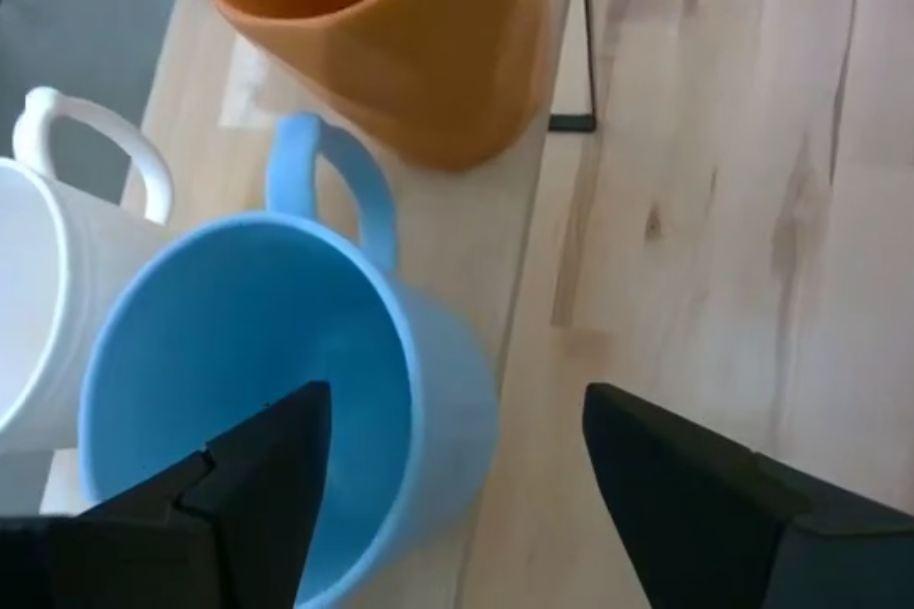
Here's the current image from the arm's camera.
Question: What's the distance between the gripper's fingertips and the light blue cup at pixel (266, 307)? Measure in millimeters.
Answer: 68

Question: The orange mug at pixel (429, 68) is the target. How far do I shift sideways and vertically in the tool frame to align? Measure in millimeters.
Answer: left by 5, up by 65

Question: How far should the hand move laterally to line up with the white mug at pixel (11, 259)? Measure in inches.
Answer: left by 4.7

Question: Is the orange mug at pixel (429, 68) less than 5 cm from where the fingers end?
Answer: No

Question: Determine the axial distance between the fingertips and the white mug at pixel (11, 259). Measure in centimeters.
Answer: 4.8

